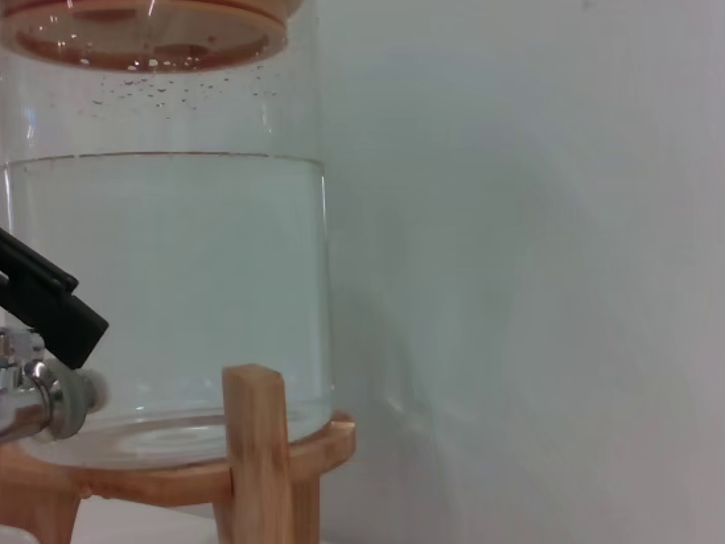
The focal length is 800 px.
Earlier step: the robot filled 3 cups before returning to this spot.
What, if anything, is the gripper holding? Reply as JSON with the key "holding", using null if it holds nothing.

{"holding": null}

Tell me how far into the scene pixel 239,538 sits, measured from the camera. No need to be exact.

32 centimeters

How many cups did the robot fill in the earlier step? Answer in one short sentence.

The robot filled 3 cups.

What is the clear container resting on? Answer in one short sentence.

The clear container is resting on a stand with legs.

How much distance separates the camera from the faucet @ 3,403? No need to be exact.

30 centimeters

Between pixel 239,538 and the faucet @ 3,403, what's the distance? No need to be exact.

10 centimeters

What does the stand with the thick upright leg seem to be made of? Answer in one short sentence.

It seems to be made of wood.

Of pixel 171,453 and pixel 609,54, which is a longer way from the camera?

pixel 609,54

